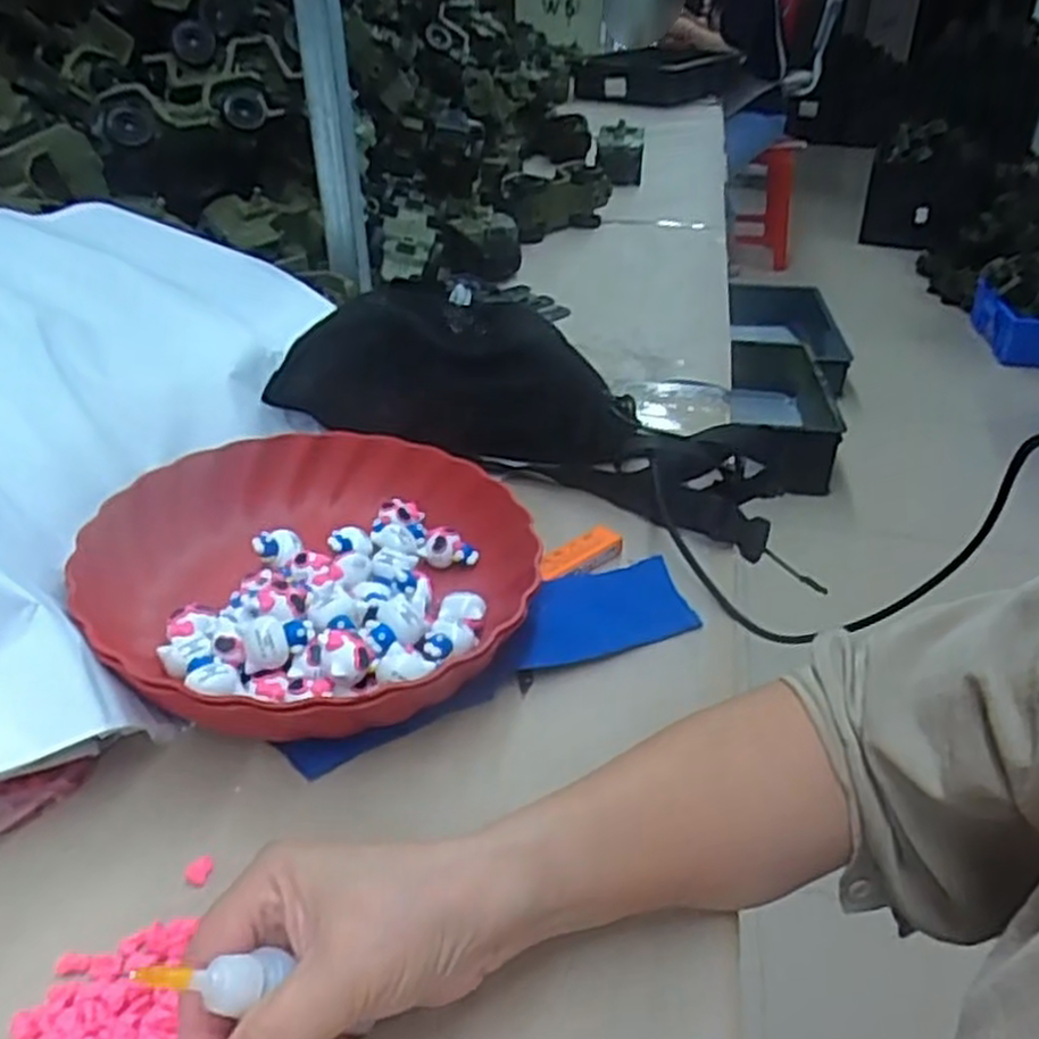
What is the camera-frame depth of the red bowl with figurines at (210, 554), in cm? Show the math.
Edges: (65, 581), (539, 581)
Physical size across the line of sight ≈ 26.9 cm
Size in pixels = 539 − 65 = 474 px
Focal length ≈ 880 px
Depth = focal length × physical size / size in pixels = 880 × 26.9 / 474 = 49.9 cm
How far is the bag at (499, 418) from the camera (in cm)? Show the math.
Edges: (292, 343), (781, 493)
Physical size across the line of sight ≈ 37.6 cm
Size in pixels = √((781 − 292)² + (493 − 343)²) = 511 px
Depth = focal length × physical size / size in pixels = 880 × 37.6 / 511 = 64.8 cm
